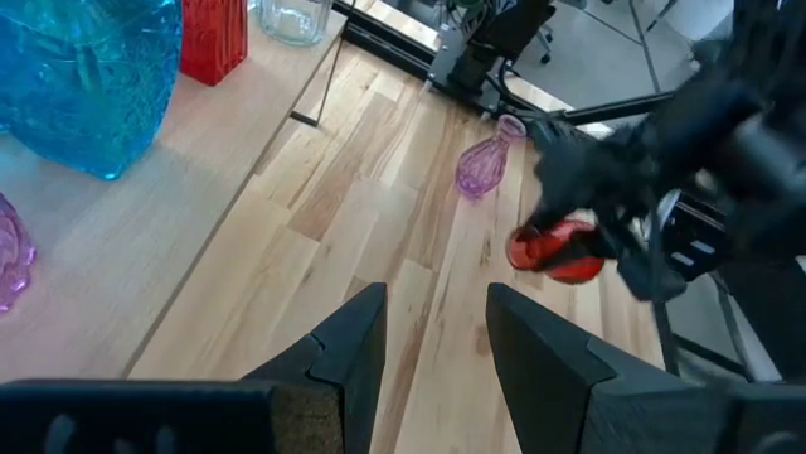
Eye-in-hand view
Laterally, the square teal bottle at <88, 49> lies away from the gripper tips by 13.3 centimetres to the left.
Aiming the end effector at the square teal bottle at <88, 49> requires, in the camera image, a move up.
To line up with the pink vase at <482, 162>, the gripper must shift right.
The square teal bottle at <88, 49> lies ahead of the gripper tips, along the gripper axis, by 7.3 centimetres.
For the fingertips to be even with the pink vase at <482, 162>, the arm must advance 41.9 centimetres.
